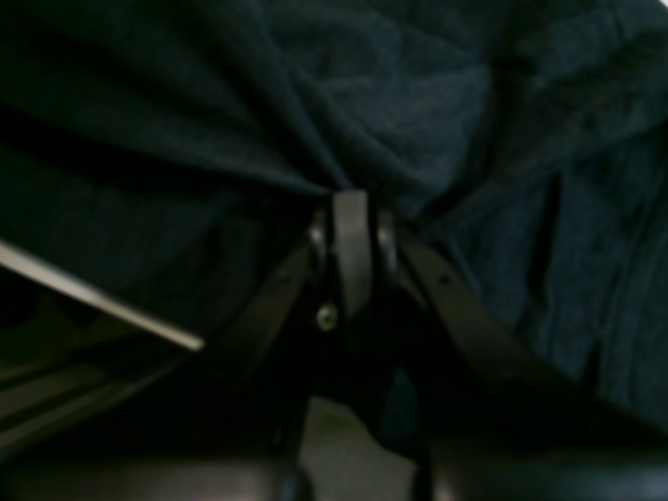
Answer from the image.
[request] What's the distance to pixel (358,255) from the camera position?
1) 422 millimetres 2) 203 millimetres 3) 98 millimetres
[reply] 3
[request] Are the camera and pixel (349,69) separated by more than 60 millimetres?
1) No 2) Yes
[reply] 2
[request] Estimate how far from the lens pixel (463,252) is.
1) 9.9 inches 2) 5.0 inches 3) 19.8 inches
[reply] 2
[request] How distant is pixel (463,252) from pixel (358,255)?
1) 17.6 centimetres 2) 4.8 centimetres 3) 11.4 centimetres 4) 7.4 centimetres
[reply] 2
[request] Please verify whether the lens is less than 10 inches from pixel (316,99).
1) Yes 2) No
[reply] 1
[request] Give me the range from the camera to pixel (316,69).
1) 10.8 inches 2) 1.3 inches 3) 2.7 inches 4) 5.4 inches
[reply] 4
